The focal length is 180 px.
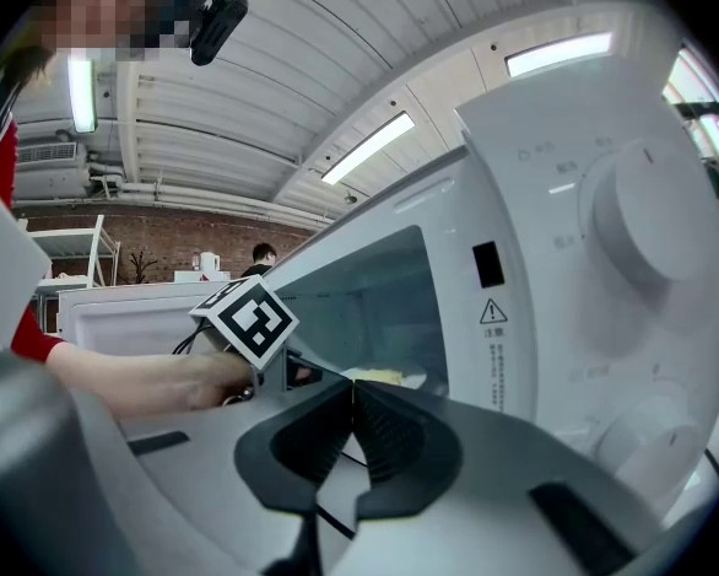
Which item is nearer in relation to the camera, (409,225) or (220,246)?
(409,225)

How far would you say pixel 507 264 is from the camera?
7.0cm

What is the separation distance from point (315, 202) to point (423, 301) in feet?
9.39

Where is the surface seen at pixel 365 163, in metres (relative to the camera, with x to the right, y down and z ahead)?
(0.079, -1.582, 2.105)

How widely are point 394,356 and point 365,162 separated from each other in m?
2.42

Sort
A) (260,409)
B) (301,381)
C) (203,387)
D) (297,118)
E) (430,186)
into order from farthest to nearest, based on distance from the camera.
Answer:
(297,118), (301,381), (203,387), (430,186), (260,409)

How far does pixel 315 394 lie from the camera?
8.0 centimetres

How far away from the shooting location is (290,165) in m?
1.71

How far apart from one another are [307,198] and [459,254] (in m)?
2.96

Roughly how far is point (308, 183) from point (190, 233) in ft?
5.35

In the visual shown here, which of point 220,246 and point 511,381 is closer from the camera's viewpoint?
point 511,381

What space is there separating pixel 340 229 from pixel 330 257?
25 mm

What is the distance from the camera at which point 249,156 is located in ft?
5.15

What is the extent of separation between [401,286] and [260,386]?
0.31 metres

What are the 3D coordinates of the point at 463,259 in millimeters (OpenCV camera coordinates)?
(51, -14, 84)

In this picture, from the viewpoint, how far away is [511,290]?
0.07 m

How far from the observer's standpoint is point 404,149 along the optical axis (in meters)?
1.93

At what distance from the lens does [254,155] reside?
5.168 ft

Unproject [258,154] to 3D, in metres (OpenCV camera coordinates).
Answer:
(-1.021, -1.369, 1.492)

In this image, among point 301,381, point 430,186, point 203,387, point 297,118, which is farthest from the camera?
point 297,118

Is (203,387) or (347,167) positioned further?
(347,167)

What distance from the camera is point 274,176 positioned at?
1.97 meters

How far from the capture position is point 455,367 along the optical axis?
0.09 m
